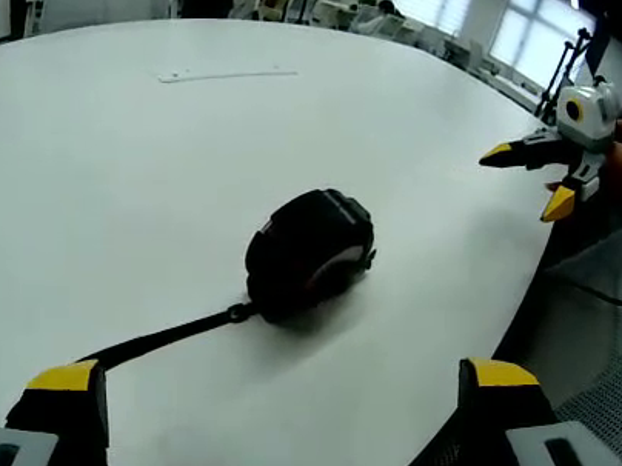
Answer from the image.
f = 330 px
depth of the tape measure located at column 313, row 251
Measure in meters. 0.187 m
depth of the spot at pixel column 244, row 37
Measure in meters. 0.775 m
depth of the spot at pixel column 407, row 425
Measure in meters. 0.189 m
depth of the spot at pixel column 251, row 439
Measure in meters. 0.162 m
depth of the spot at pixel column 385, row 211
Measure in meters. 0.352 m
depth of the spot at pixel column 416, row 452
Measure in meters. 0.174 m
